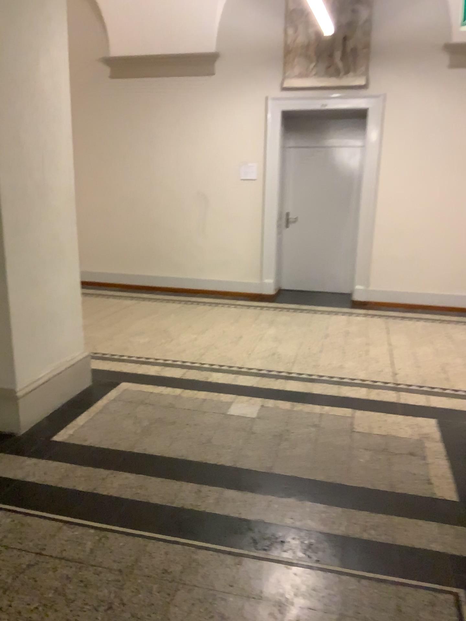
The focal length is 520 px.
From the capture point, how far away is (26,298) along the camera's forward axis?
3062 mm

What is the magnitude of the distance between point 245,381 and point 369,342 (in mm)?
1490

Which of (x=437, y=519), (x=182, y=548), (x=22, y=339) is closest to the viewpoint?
(x=182, y=548)

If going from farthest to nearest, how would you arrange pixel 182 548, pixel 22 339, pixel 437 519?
pixel 22 339 → pixel 437 519 → pixel 182 548

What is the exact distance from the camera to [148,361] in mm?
4305

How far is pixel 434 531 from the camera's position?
2246mm

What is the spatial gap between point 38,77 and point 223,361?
8.12 feet

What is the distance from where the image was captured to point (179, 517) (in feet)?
7.60

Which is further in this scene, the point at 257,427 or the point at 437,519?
the point at 257,427

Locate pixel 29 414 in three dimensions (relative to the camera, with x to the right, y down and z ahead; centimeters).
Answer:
(-122, 67, 313)

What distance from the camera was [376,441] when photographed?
302cm

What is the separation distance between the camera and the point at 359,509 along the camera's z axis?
7.85ft

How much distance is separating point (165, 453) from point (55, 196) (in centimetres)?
173

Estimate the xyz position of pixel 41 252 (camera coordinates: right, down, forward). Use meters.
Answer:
(-1.16, -0.31, 3.18)

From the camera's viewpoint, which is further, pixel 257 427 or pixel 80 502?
pixel 257 427

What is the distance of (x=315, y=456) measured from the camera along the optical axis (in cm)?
285

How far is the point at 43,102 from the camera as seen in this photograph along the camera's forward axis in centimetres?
308

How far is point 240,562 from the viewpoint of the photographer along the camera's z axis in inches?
80.5

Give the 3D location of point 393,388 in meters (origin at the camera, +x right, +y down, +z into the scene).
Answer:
(1.18, 0.62, 3.80)

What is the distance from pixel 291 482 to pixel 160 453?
74cm

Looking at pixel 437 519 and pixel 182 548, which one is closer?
pixel 182 548

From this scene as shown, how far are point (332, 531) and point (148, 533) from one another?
79 centimetres

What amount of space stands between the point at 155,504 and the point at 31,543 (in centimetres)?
54
